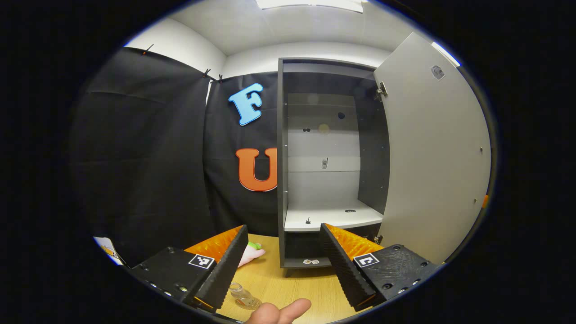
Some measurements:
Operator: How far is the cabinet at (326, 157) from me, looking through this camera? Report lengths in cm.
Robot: 60.0 centimetres.
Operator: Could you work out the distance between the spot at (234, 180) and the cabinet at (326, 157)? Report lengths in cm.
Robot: 56.3 centimetres.
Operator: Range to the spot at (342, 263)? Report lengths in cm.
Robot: 7.5 centimetres.
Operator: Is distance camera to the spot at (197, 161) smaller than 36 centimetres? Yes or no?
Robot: No.
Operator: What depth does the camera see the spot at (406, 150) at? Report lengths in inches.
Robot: 10.5 inches.
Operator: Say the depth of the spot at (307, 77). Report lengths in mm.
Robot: 417 millimetres.
